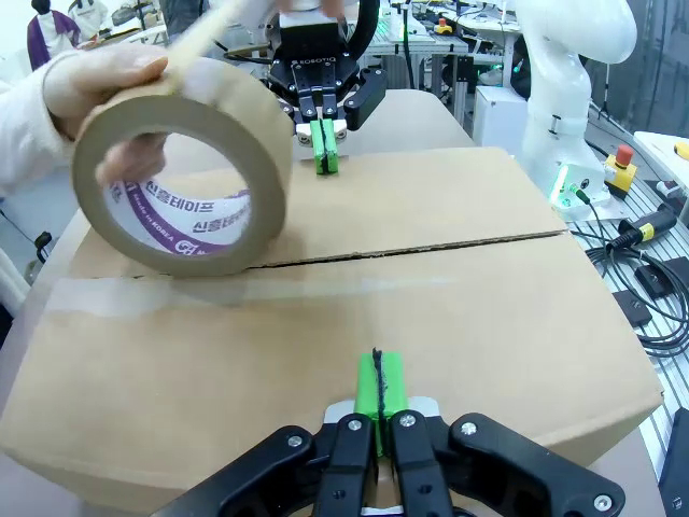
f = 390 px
| pixel x=664, y=218 distance to camera | 558 mm |
| camera range gap pixel x=483, y=123 over pixel x=366, y=252 | 1515 mm |
| closer to camera (pixel x=578, y=71 vs pixel x=399, y=414) | pixel x=399, y=414 |
